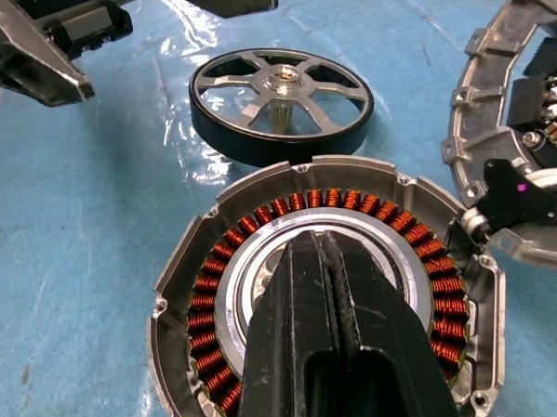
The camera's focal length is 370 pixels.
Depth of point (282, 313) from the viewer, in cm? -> About 6.6cm
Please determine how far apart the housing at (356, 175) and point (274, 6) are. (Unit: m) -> About 0.063m
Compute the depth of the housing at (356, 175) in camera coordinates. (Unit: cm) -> About 12.8cm
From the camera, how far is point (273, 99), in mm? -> About 161mm
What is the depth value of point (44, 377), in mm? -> About 137mm
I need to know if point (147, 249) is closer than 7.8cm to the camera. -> No
